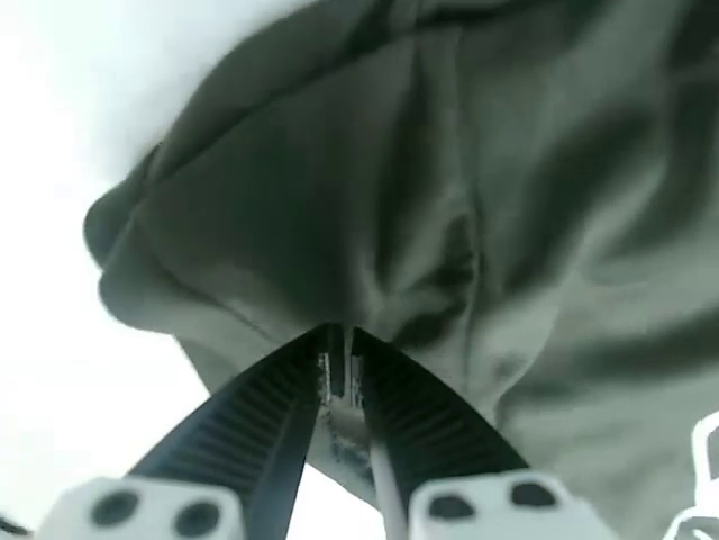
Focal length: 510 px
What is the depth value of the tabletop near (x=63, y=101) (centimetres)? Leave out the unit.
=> 12.7
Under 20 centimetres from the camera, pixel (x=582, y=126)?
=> yes
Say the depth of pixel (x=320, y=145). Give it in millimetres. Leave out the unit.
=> 120
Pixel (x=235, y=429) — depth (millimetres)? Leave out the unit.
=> 93
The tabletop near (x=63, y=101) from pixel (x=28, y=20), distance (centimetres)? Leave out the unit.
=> 1.9
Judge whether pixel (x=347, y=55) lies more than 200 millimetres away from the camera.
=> no
